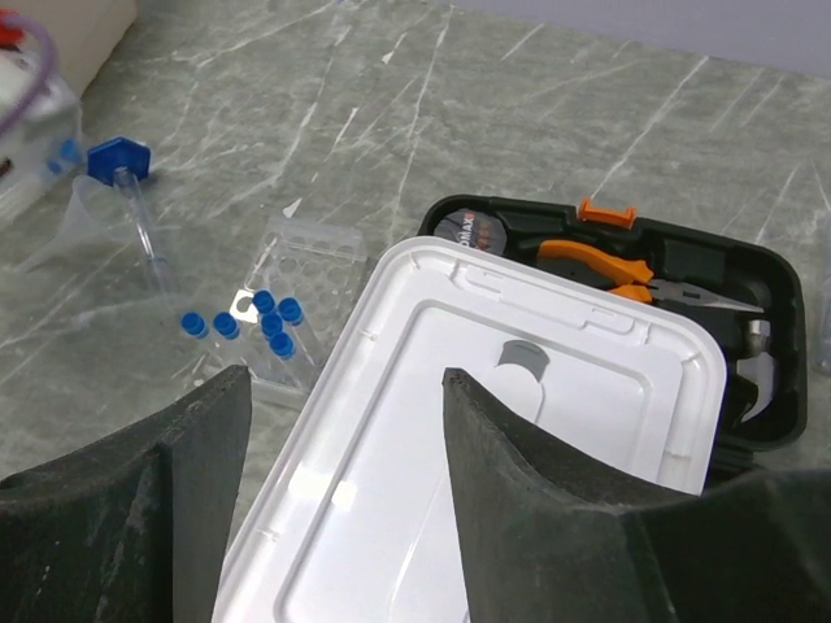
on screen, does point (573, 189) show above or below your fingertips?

Above.

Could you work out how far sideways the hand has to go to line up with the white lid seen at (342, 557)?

0.8 centimetres to the left.

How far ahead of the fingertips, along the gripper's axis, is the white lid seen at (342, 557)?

Approx. 1.5 centimetres.

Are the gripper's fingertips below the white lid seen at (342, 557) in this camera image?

No.

